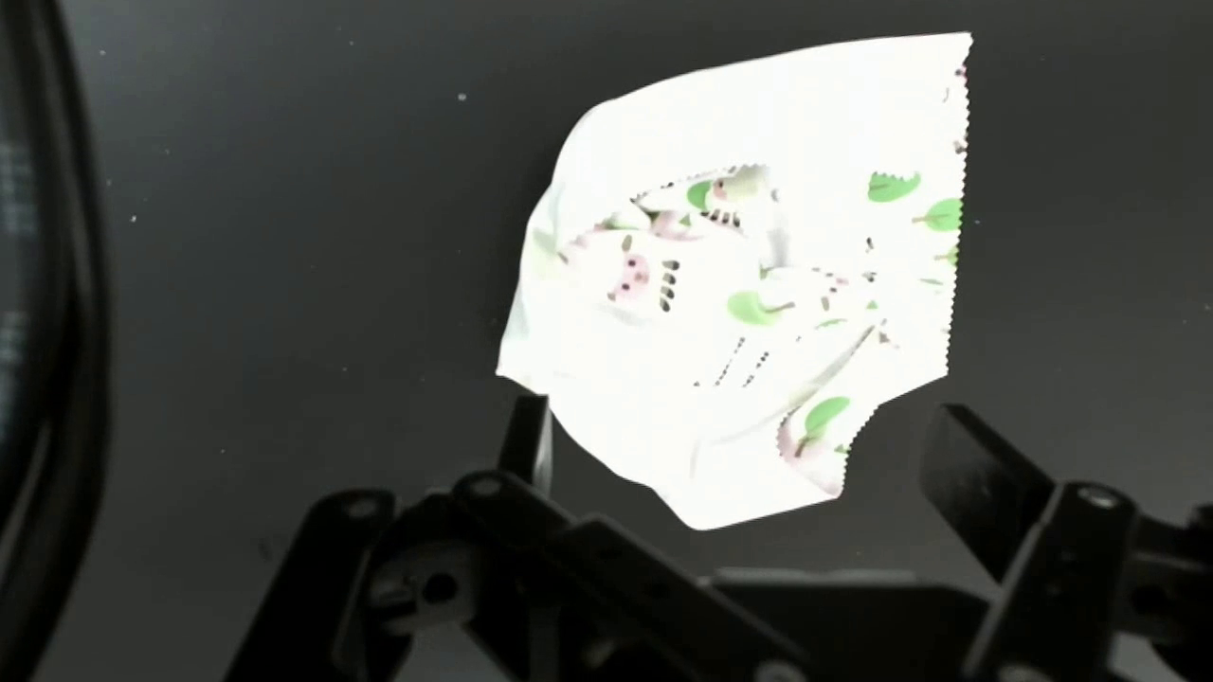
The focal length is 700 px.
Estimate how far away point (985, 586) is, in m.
0.338
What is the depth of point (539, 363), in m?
0.271
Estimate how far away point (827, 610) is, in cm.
9.1
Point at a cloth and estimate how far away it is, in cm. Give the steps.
Position in the image: (731, 314)
Edge pixels: (713, 527), (745, 63)
Size in pixels = √((745 - 713)² + (527 - 63)²) = 465 px
Physical size ≈ 18.0 cm
Depth = focal length · physical size / size in pixels = 700 · 18.0 / 465 = 27.1 cm
